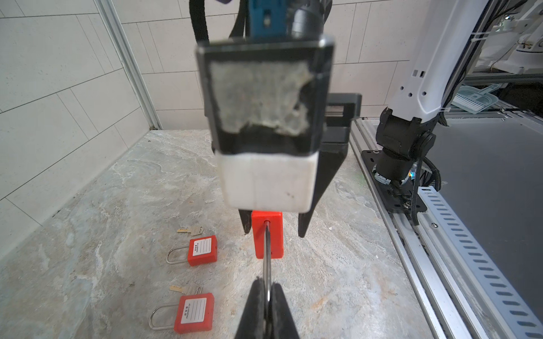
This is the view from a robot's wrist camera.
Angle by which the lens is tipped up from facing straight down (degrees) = 52
